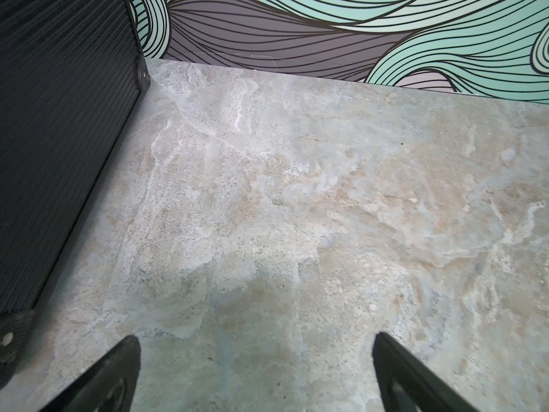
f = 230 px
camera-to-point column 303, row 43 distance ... 362 mm
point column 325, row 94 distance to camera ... 337 mm
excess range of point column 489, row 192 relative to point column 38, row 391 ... 151 mm
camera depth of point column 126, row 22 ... 213 mm
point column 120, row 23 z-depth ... 205 mm
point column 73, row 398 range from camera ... 58 mm
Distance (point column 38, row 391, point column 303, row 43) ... 448 mm
